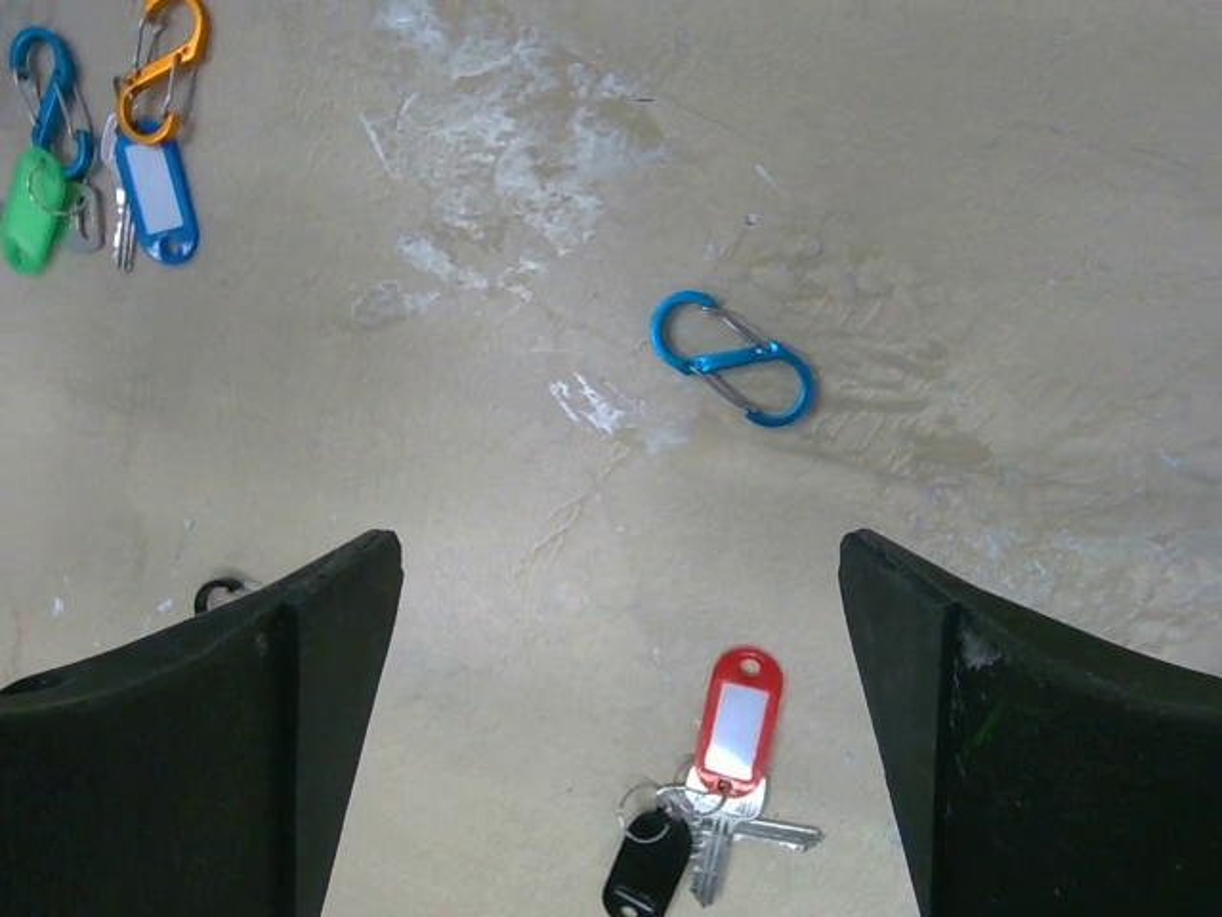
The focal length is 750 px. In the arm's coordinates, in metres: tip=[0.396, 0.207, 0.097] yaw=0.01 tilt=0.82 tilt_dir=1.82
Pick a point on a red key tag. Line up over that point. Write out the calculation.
Red key tag: at (749, 682)
Going straight down, the gripper lands at: (690, 492)
Error right in the picture: about 0.019 m
Error up in the picture: about -0.058 m
Picture right, in the arm's axes = (cos(yaw), sin(yaw)) = (cos(0.01), sin(0.01)) = (1.000, 0.010)
Picture up, in the arm's axes = (-sin(yaw), cos(yaw)) = (-0.010, 1.000)
Move = error right * picture right + error up * picture up = 0.019 * (1.000, 0.010) + (-0.058) * (-0.010, 1.000) = (0.020, -0.058) m
Goal = tip + move = (0.396, 0.207) + (0.020, -0.058) = (0.416, 0.149) m
Length of the move = sqrt(0.020^2 + (-0.058)^2) = 0.061 m
Lined up before moving (within 0.02 m)? 0.061 >= 0.02, so no
